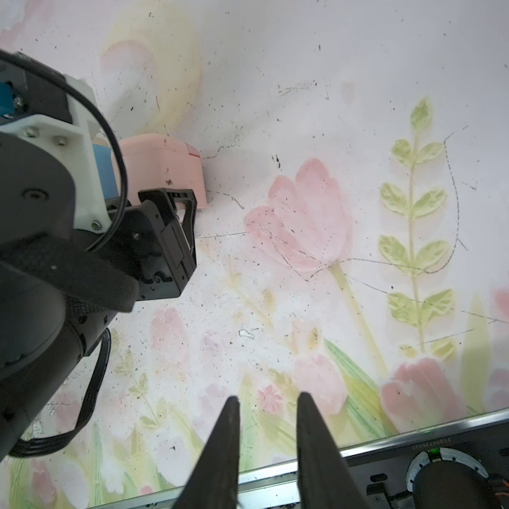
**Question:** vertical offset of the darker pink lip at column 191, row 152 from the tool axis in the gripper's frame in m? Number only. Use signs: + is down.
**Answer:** -0.040

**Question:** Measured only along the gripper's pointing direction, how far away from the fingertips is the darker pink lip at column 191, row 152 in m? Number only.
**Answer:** 0.236

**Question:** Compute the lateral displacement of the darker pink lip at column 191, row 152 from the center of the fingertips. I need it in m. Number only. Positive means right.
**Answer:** -0.076

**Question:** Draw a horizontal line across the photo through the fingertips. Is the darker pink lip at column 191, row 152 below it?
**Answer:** no

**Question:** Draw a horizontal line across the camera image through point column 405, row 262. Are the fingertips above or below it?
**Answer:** below

